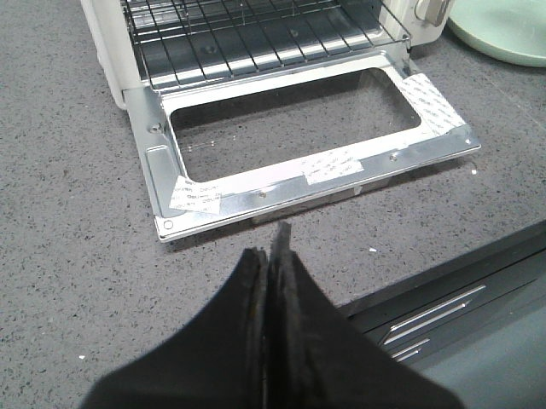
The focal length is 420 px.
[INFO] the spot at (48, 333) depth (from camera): 29 cm
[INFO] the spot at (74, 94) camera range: 44 cm
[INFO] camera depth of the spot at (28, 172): 38 cm
